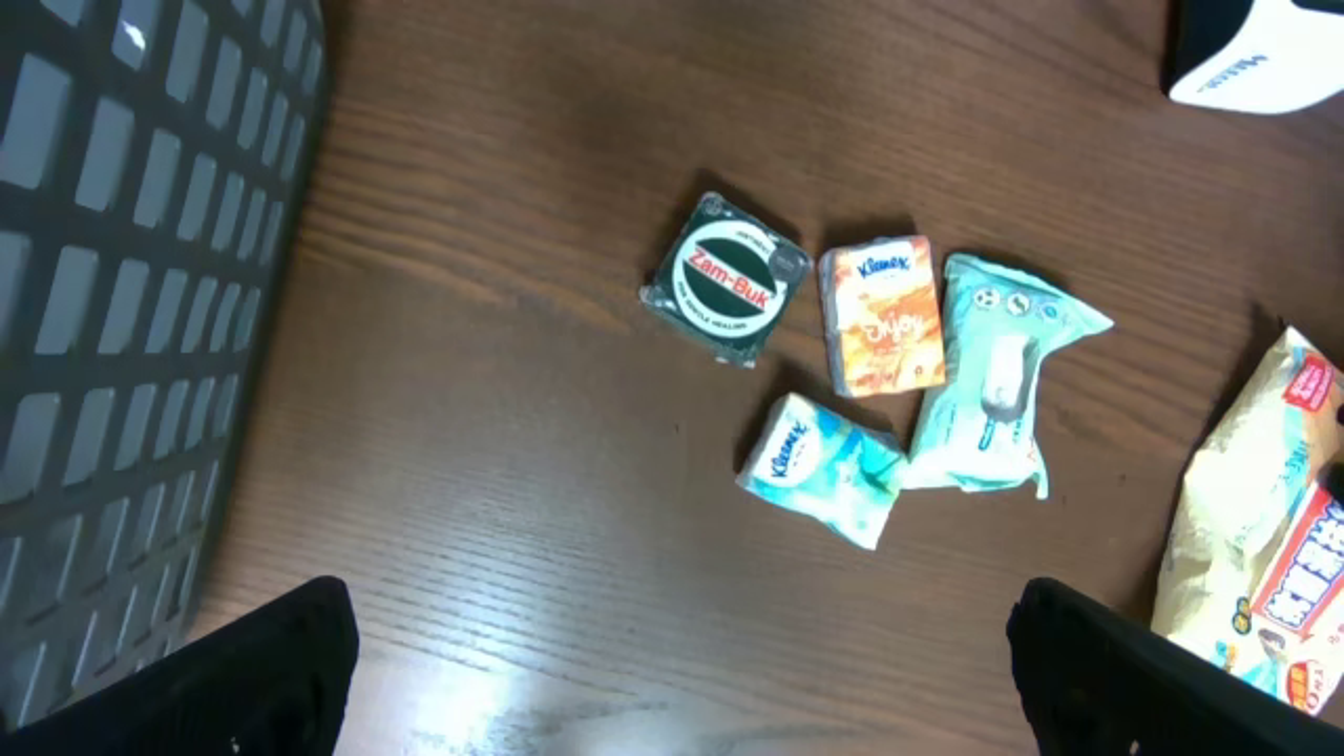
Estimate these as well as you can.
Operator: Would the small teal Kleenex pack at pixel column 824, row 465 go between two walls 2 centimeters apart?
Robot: No.
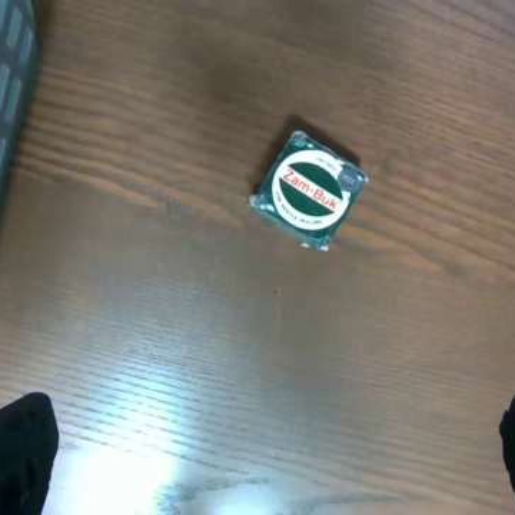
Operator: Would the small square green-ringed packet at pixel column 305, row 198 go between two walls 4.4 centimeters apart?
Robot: No.
